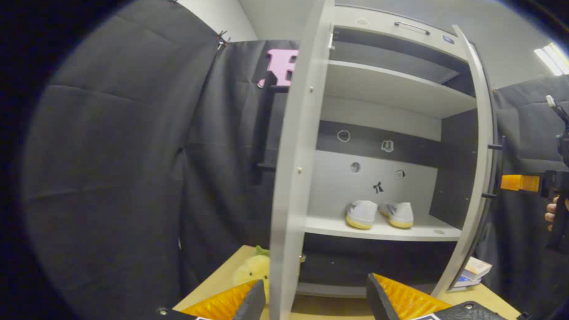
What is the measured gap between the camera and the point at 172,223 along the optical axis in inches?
34.78

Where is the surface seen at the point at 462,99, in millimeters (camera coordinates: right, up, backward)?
(513, 235, -387)

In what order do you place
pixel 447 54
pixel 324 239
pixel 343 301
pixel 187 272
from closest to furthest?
pixel 447 54
pixel 343 301
pixel 324 239
pixel 187 272

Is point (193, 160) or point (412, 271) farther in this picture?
point (193, 160)

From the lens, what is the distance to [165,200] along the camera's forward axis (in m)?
0.852

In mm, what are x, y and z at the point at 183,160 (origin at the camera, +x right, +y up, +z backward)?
(-574, 15, -1020)

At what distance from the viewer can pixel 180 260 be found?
973 mm

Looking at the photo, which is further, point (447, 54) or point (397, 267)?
point (397, 267)

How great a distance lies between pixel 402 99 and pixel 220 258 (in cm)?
126.3

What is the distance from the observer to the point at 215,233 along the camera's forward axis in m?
0.996

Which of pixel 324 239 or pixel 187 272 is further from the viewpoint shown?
pixel 187 272

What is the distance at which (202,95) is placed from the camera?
1.073 m

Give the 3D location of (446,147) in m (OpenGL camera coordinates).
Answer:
(0.607, 0.079, -0.570)

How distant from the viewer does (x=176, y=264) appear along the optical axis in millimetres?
854

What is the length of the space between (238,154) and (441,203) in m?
0.974

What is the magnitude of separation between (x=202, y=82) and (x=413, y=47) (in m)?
1.124

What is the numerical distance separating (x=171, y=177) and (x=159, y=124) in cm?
31.4

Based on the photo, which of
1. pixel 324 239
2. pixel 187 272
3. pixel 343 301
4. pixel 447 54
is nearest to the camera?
pixel 447 54

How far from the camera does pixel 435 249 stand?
0.502 metres

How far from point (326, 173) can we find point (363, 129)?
0.761ft

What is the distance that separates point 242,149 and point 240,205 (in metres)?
0.334

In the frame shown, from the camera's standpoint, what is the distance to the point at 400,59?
0.532 metres

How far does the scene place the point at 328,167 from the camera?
70.1 cm
